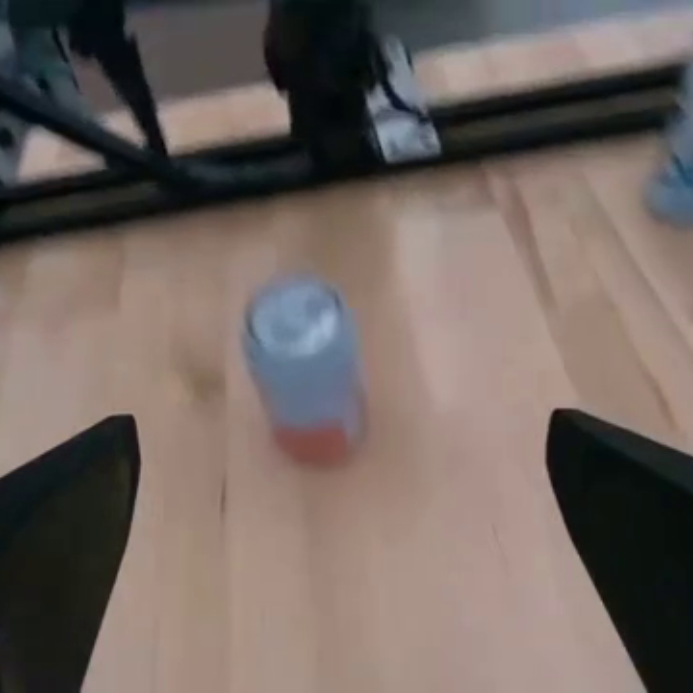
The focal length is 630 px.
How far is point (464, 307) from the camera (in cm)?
46.8
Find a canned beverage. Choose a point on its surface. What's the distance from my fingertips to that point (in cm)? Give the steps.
Where the fingertips would meet: at (347, 454), depth ≈ 10.9 cm
Canned beverage: at (301, 345), depth ≈ 32.4 cm
Ahead = object depth − fingertip depth = 32.4 − 10.9 = 21.5 cm
Right of the fingertips ≈ -0.3 cm
Down from the fingertips ≈ -2.0 cm
Straight-line distance = √(ahead² + right² + down²) = √(21.5² + (-0.3)² + (-2.0)²) = 21.6 cm
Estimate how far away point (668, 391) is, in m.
0.400
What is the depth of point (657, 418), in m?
0.391
